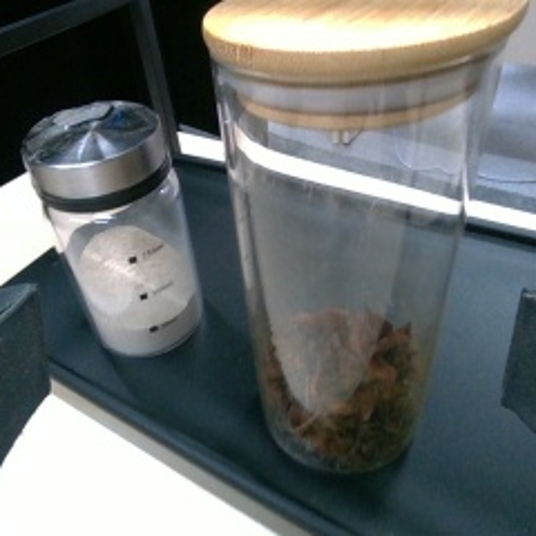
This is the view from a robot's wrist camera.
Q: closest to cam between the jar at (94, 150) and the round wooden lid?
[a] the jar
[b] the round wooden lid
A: [b]
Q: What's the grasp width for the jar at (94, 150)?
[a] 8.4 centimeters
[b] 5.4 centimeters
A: [b]
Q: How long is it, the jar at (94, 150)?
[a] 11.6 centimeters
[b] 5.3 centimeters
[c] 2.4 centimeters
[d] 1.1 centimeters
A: [a]
